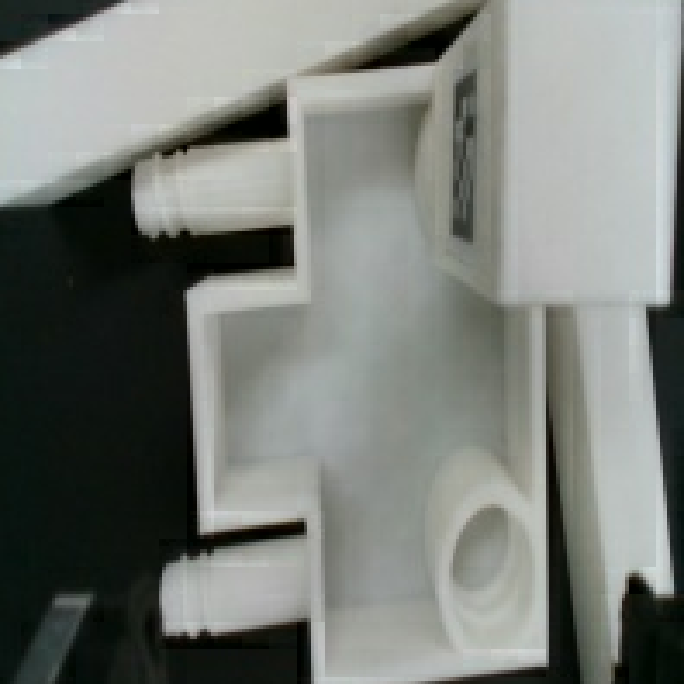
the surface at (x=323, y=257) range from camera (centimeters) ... 18
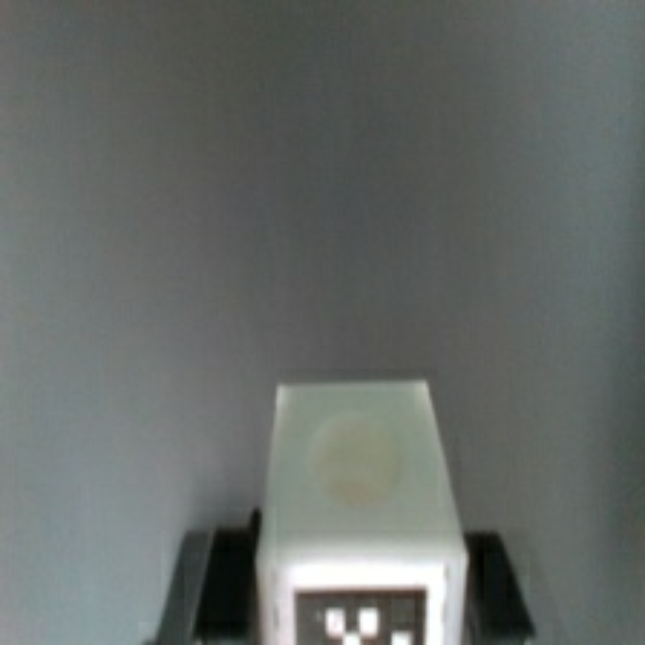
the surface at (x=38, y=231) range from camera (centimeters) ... 13
